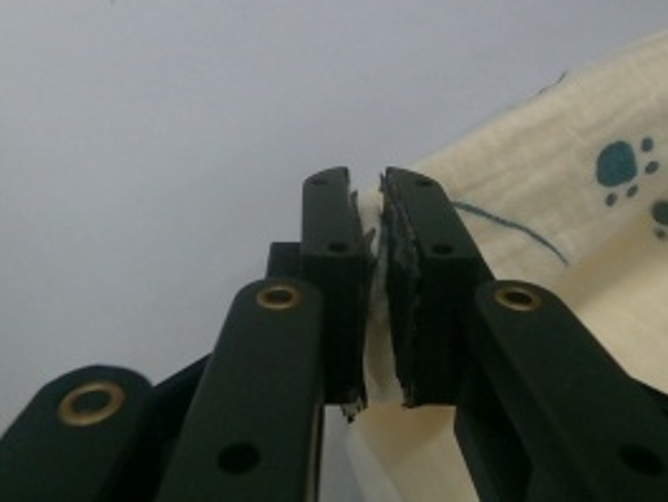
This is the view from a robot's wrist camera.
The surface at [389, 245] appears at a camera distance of 10.4 cm.
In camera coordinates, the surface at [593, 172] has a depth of 12.0 cm.
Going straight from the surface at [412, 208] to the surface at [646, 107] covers 6.7 cm.
